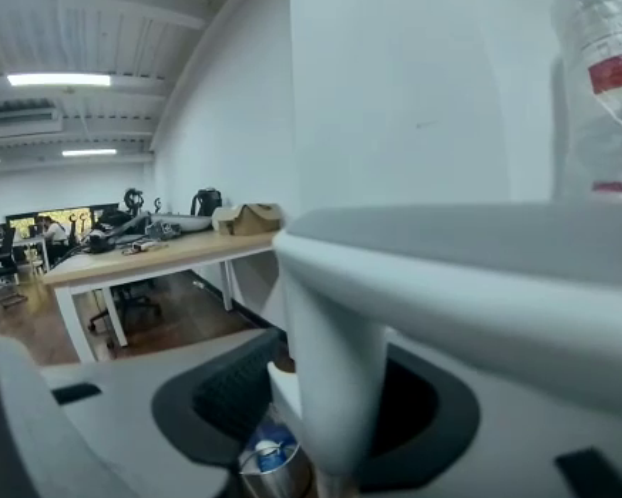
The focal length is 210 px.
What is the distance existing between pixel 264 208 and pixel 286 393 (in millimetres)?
1004

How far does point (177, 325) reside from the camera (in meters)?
1.572

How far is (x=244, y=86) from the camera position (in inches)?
45.85

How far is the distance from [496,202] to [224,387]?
44.5 cm

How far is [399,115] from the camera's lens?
38.2 cm

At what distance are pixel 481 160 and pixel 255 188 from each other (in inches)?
46.41

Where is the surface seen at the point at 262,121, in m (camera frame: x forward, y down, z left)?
(1.088, -0.733, 0.286)

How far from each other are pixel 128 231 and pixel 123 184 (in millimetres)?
4623

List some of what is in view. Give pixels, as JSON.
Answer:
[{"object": "trash can", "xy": [276, 465]}]

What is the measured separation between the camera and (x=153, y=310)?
5.849ft

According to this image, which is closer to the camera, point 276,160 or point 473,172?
point 473,172

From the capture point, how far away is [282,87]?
36.32 inches

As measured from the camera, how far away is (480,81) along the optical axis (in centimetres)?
25.4

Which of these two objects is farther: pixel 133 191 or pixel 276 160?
pixel 133 191

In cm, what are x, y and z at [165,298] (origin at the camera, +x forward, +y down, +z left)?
(206.7, 56.5, 156.6)

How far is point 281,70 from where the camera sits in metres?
0.903

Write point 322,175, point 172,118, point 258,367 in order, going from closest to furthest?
point 258,367 → point 322,175 → point 172,118

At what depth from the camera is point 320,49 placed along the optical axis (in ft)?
1.519
